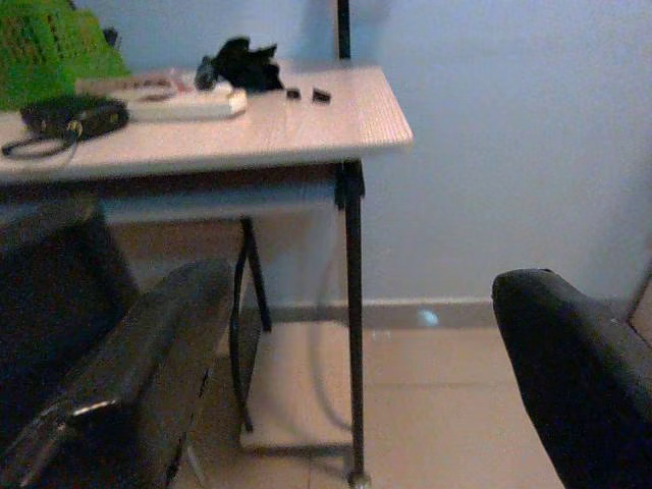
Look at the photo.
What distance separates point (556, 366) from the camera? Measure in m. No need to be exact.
I'd say 0.07 meters.

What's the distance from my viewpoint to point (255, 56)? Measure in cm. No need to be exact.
The camera is 55 centimeters from point (255, 56).

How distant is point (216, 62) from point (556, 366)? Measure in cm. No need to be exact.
Just about 58 centimeters.

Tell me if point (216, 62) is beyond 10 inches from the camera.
Yes

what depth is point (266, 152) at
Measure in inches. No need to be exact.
Maybe 16 inches.

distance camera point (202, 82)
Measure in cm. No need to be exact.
The depth is 53 centimeters.

